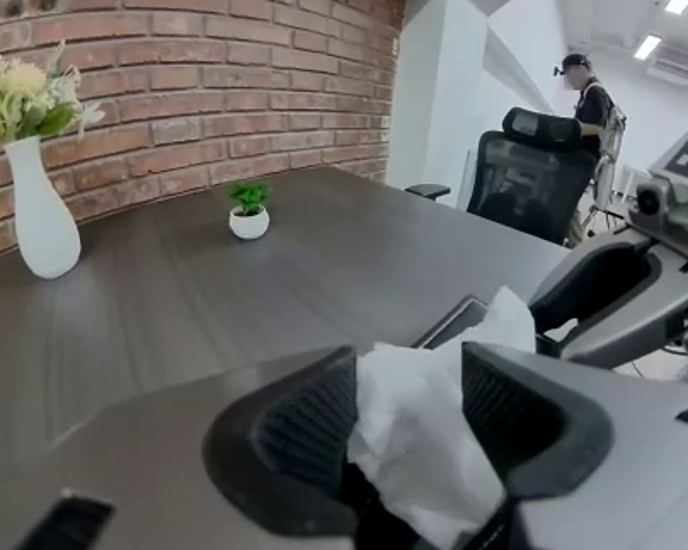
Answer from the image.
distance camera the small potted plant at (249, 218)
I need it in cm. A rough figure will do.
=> 40 centimeters
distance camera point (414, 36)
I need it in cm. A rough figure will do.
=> 68 centimeters
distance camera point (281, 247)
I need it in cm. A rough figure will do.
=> 41 centimeters
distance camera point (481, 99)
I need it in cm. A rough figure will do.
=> 139 centimeters
